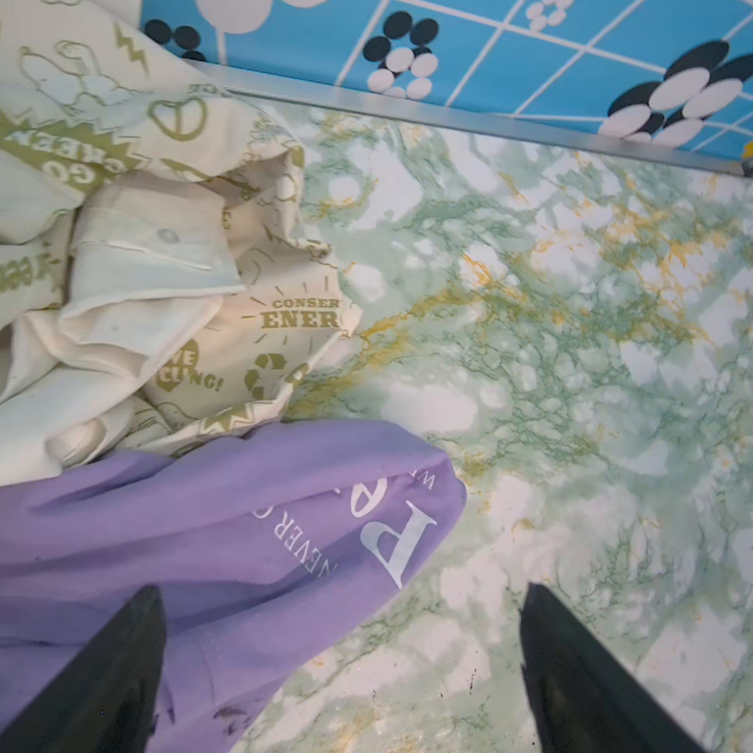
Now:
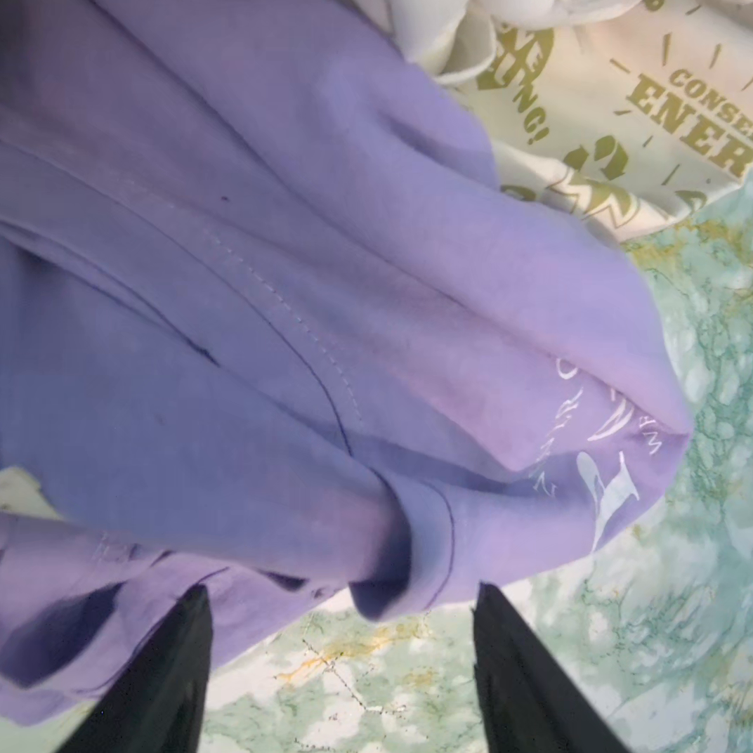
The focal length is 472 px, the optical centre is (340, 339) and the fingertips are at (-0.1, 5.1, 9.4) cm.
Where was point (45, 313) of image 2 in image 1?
out of view
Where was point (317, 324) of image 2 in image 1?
[99, 588]
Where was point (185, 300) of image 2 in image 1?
[27, 622]
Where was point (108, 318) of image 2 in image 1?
out of view
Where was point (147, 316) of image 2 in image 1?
[11, 643]
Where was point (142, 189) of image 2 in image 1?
out of view
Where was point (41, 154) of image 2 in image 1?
out of view
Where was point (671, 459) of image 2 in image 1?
[447, 481]
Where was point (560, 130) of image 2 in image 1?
[229, 373]
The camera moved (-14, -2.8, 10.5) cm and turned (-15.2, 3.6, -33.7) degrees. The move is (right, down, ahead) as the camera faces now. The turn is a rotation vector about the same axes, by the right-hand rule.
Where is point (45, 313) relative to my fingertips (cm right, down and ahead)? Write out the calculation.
In image 1: out of view, so can't triangulate
Depth by eye ~ 8.7 cm
Right of the camera = (x - centre x) * depth / focal length = (45 - 340) * 8.7 / 472 = -5.4 cm
Down from the camera = (y - centre y) * depth / focal length = (313 - 339) * 8.7 / 472 = -0.5 cm
Offset = (right, down, depth) - fingertips = (-5.4, -0.5, 8.7) - (-0.1, 5.1, 9.4) = (-5.3, -5.6, -0.7) cm
Would the fingertips close on that exact spot? no
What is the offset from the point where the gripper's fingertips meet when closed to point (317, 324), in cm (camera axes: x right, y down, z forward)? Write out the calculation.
In image 1: (99, 588)
Lens distortion: small
Corrected for the turn = (99, 588) rotated by (15.2, -3.6, 33.7) degrees = (15, 284)
Shift in x = 15 - 317 = -302 px
Pixels from centre = 15 - 340 = -325 px
Depth = (focal length * move right - pixels from centre * move ahead) / shift = (472 * (-14) - (-325) * 10.5) / (-302) = (-6608 - (-3412.5)) / (-302) = -3195.5 / (-302) = 10.6 cm
Right of the camera = (x - centre x) * depth / focal length = (317 - 340) * 10.6 / 472 = -0.5 cm
Down from the camera = (y - centre y) * depth / focal length = (324 - 339) * 10.6 / 472 = -0.3 cm
Offset = (right, down, depth) - fingertips = (-0.5, -0.3, 10.6) - (-0.1, 5.1, 9.4) = (-0.4, -5.4, 1.2) cm
Would the fingertips close on that exact spot? no
